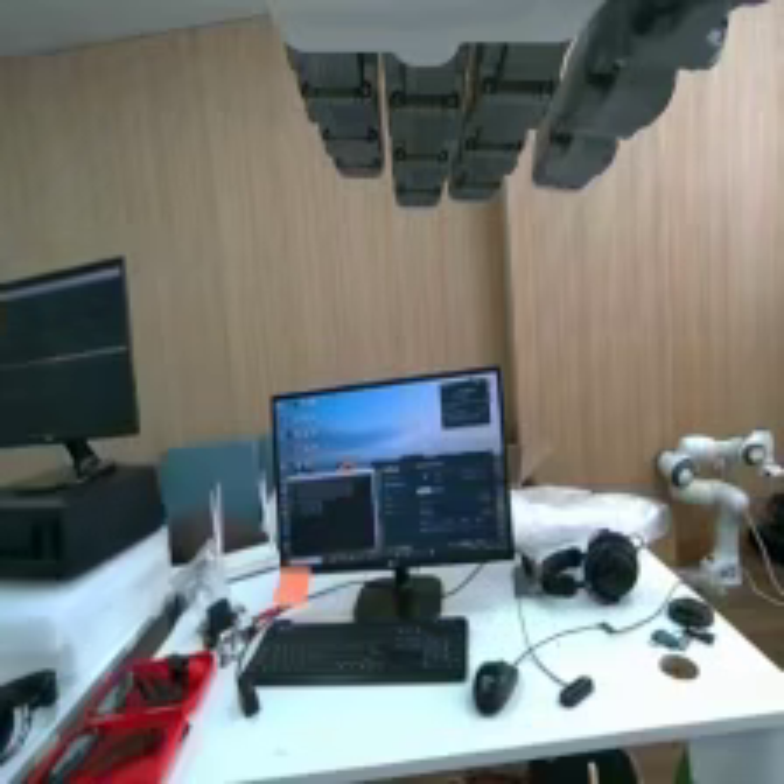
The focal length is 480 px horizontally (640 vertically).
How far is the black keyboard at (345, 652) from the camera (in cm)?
98.7
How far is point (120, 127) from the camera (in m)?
2.57
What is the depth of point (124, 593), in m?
1.16
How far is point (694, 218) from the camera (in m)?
2.48
